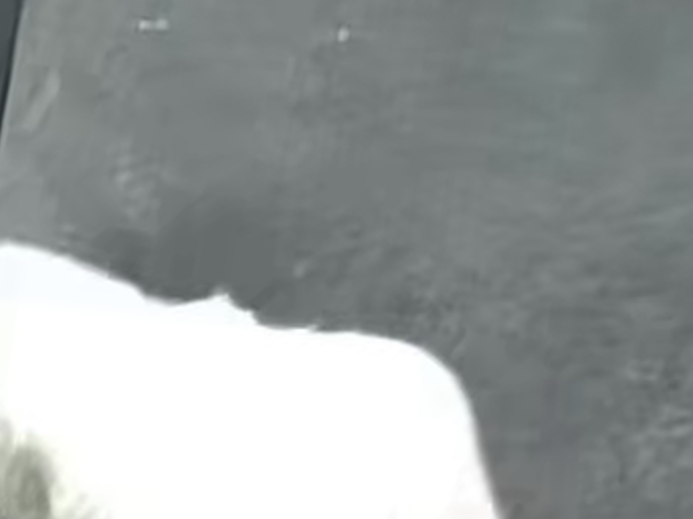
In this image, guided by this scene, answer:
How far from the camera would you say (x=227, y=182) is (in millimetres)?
332

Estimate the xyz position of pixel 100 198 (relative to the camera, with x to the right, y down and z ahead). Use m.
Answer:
(-0.051, -0.013, 0.329)

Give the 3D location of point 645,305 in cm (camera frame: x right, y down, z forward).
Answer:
(6.2, 0.9, 32.5)

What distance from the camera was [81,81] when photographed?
33.6cm

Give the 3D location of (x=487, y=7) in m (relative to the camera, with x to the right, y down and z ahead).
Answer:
(0.031, -0.055, 0.341)

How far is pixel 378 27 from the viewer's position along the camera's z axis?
342 mm

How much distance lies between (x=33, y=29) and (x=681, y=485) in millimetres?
165

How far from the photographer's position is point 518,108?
0.34 metres

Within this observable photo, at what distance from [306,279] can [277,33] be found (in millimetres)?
56

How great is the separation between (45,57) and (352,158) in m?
0.07

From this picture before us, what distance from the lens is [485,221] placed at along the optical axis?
33.0 centimetres

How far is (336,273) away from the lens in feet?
1.07

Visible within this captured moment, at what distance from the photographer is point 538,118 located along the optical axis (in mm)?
334

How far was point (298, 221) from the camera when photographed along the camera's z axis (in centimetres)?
33.0

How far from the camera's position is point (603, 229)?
1.078 feet

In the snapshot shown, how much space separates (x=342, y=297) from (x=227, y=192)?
3.3cm
